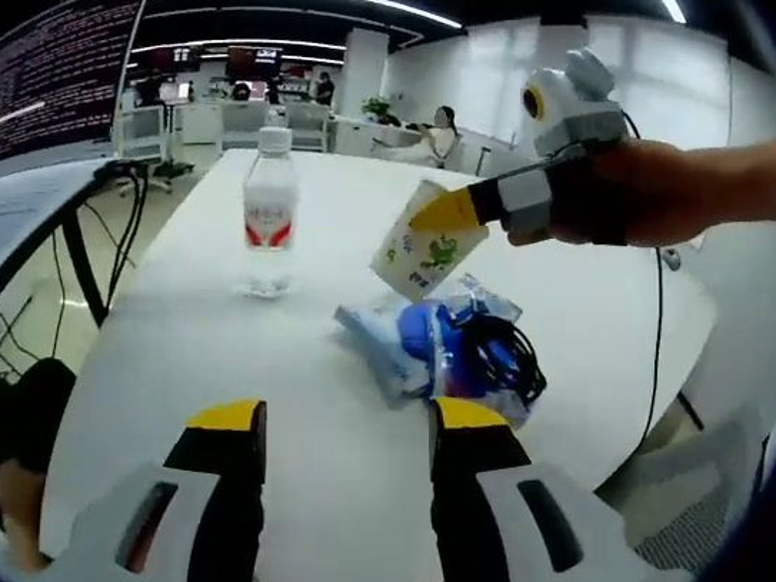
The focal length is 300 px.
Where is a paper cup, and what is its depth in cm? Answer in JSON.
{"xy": [415, 260], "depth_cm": 21.4}
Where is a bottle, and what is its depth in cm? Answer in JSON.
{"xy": [269, 193], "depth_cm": 26.8}
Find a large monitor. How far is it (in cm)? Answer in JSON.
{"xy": [246, 63], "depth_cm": 257.0}
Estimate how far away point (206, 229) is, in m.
0.44
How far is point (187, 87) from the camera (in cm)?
267.7
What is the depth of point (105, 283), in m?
1.39
